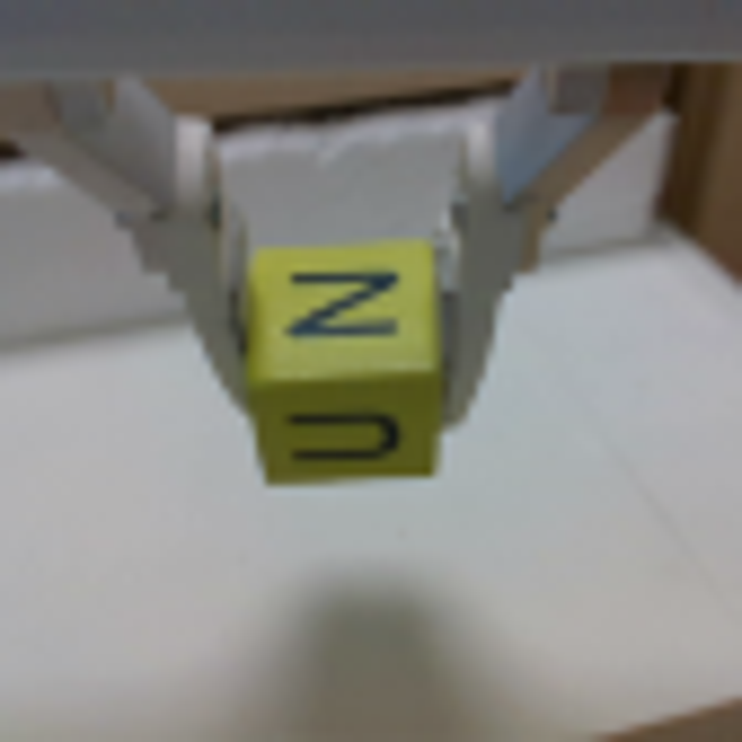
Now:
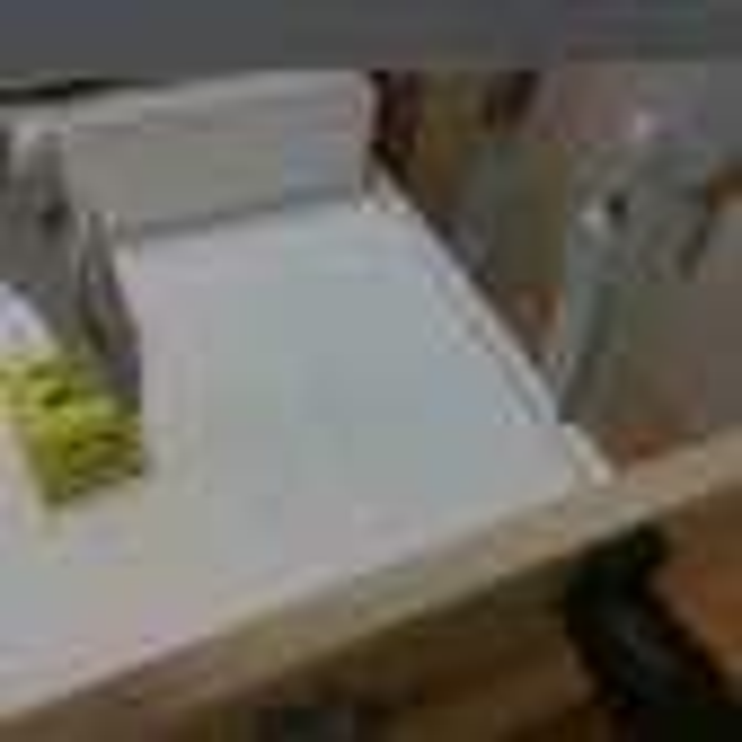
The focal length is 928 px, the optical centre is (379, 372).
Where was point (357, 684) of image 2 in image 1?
out of view
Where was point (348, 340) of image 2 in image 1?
[645, 404]
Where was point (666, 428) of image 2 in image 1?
out of view
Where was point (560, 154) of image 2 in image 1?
out of view
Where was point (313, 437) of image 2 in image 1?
[608, 516]
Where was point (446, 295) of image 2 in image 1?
out of view
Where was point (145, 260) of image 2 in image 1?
hidden
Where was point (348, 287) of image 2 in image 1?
[640, 344]
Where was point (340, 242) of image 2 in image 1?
[624, 297]
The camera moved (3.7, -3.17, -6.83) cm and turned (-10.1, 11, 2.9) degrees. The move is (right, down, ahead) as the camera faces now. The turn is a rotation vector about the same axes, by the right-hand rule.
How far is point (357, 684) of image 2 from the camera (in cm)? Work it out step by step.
Match in image 1: out of view, so can't triangulate
Depth by eye: about 24.4 cm
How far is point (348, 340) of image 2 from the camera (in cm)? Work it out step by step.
Match in image 1: (645, 404)
Lens distortion: small
Without the rotation = (645, 404) rotated by (10.1, -11, -2.9) degrees = (459, 232)
Shift in x = 459 - 348 = 111 px
Pixels from centre = 459 - 379 = 80 px
Depth = (focal length * move right - pixels from centre * move ahead) / shift = (928 * 3.7 - 80 * (-6.83)) / 111 = (3433.6 - (-546.4)) / 111 = 3980 / 111 = 35.9 cm
